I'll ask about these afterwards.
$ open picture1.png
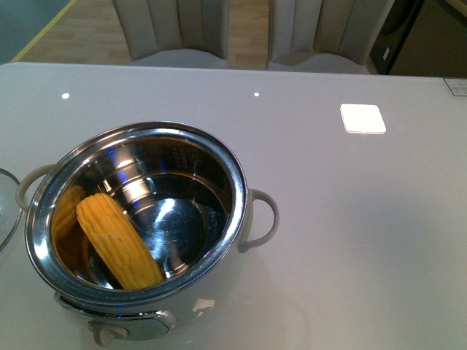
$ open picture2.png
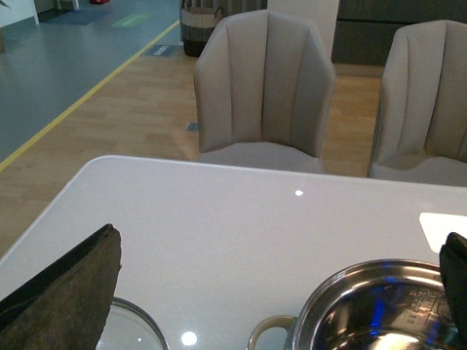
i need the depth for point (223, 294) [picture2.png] 543 mm
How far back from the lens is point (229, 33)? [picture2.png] 1323 mm
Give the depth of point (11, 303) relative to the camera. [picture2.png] 72 mm
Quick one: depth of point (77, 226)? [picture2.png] 659 mm
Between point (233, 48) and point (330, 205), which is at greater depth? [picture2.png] point (233, 48)
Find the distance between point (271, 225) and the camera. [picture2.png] 667 mm
